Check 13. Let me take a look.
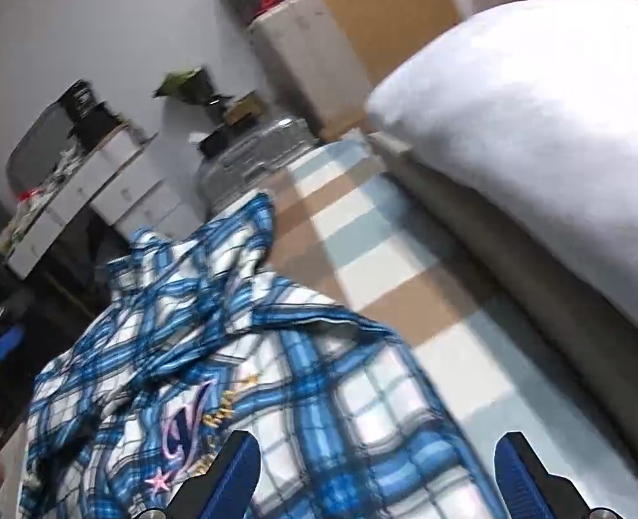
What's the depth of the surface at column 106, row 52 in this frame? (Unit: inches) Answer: 65.7 inches
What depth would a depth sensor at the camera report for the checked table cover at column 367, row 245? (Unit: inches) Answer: 14.9 inches
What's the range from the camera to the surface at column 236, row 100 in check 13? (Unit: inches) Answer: 77.1 inches
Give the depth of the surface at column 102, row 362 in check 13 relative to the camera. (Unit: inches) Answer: 17.5 inches
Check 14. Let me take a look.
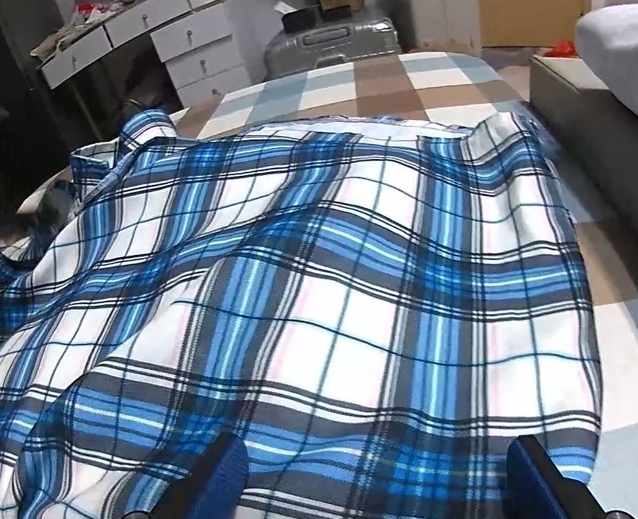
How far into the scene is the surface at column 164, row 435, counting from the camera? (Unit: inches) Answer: 5.7 inches
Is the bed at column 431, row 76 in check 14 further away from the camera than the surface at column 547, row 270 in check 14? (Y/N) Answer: Y
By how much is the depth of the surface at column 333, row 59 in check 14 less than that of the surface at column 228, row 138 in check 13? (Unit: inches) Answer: 15.2 inches
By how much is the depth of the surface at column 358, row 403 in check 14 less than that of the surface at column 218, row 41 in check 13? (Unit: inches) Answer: 65.6 inches
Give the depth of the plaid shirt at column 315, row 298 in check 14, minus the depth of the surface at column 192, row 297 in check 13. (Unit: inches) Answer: -10.6 inches
